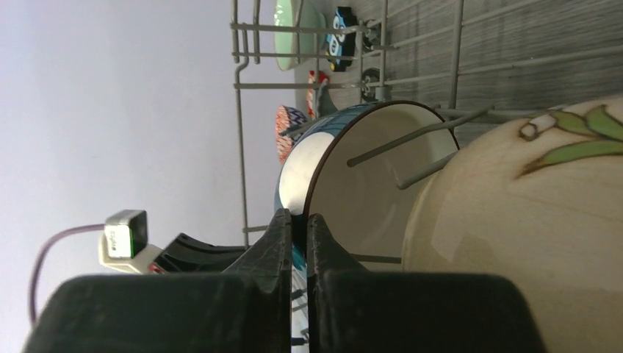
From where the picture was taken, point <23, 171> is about 61.2 cm away.
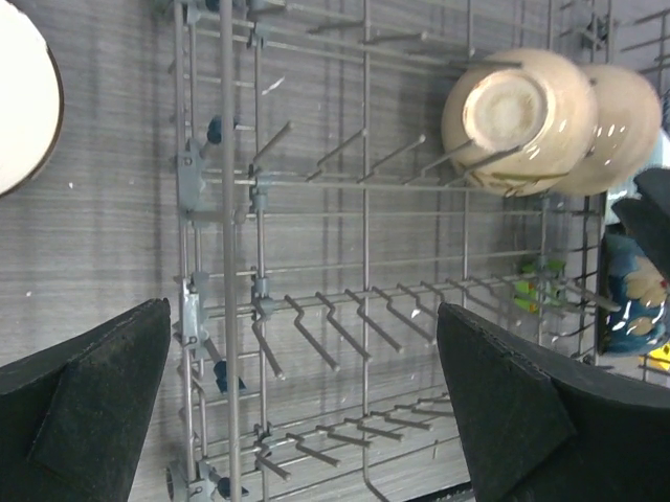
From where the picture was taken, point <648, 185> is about 26.1 cm away.
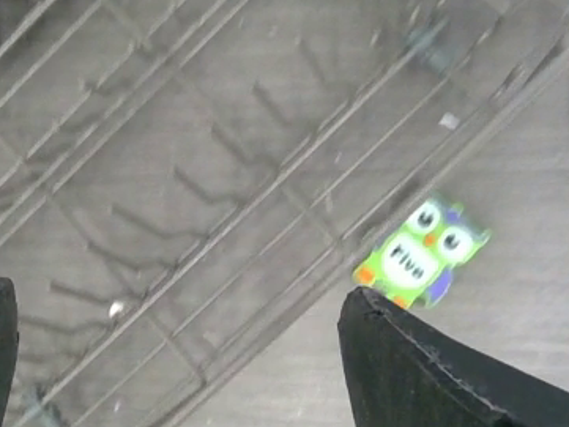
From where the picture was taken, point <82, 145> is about 44.4 cm away.
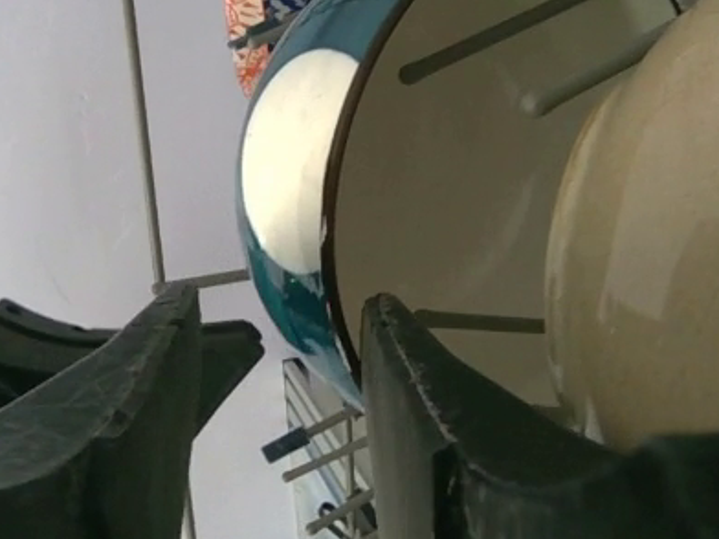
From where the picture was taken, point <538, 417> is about 8.9 cm away.
